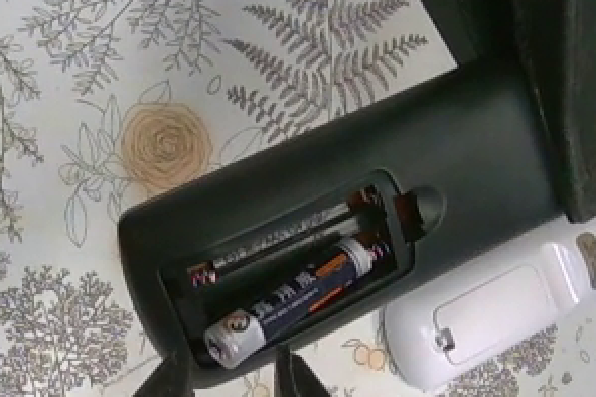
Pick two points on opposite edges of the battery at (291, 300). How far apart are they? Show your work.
Actual size ≈ 4.7 cm
Edges: (211, 354), (380, 241)
Apparent size = √((380 − 211)² + (354 − 241)²) = 203 px
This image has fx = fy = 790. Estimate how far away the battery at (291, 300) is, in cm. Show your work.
Depth = focal length × actual size / apparent size = 790 × 4.7 / 203 = 18.3 cm
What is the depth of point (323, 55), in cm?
35.9
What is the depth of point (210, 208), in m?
0.174
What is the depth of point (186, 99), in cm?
33.7
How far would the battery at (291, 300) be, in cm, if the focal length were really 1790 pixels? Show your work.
Depth = focal length × actual size / apparent size = 1790 × 4.7 / 203 = 41.4 cm
